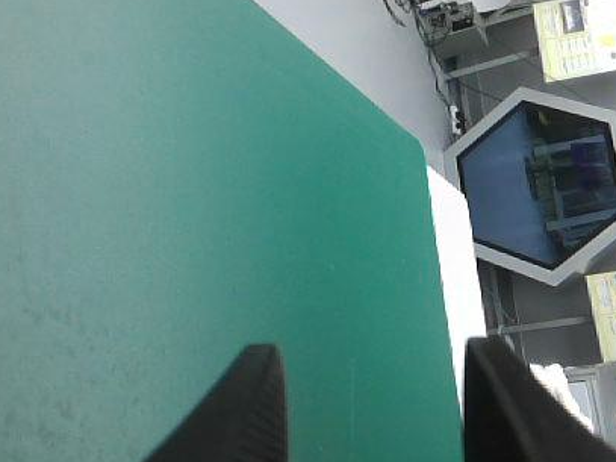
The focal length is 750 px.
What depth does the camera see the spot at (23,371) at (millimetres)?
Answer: Estimated at 345 mm.
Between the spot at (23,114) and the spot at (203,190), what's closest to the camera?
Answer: The spot at (23,114) is closer to the camera.
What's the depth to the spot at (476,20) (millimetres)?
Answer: That's 4564 mm.
